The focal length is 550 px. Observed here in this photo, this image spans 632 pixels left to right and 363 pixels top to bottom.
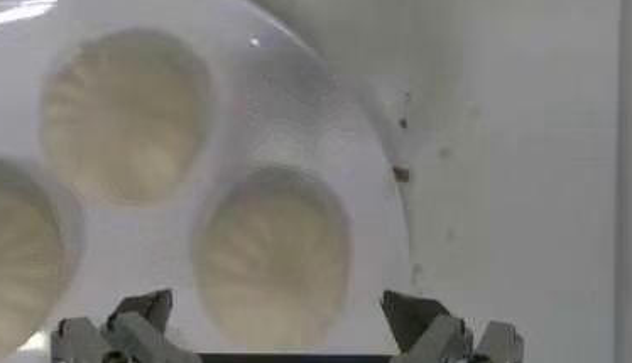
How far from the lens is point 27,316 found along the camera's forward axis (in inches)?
10.34

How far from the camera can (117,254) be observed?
0.28 metres

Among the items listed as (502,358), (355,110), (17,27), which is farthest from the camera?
(355,110)

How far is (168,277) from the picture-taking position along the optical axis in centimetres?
28.5

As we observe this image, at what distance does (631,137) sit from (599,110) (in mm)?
28

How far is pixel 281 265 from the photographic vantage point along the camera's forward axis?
0.30m

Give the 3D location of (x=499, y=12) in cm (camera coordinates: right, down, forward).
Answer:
(10.8, -10.1, 34.1)

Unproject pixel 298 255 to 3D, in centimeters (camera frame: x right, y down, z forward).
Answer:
(-1.1, 4.0, 30.2)

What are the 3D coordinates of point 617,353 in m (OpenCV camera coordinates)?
(0.187, 0.108, 0.370)

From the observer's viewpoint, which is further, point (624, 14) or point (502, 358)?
point (624, 14)

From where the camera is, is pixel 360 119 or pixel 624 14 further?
pixel 624 14

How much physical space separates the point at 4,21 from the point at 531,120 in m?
0.30

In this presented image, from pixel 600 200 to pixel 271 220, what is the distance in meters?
0.21

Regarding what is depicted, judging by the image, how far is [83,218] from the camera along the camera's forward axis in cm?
27.2

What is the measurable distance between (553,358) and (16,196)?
32.3 cm

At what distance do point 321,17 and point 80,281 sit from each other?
192 millimetres

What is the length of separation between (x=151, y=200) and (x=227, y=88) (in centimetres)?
7.1

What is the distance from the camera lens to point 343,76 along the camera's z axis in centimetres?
31.3

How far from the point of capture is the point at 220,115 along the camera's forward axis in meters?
0.29

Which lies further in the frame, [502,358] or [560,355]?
[560,355]

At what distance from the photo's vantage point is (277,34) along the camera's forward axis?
0.952 feet

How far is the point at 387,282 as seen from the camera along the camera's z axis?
0.31 meters

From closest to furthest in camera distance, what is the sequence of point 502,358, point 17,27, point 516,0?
point 502,358, point 17,27, point 516,0
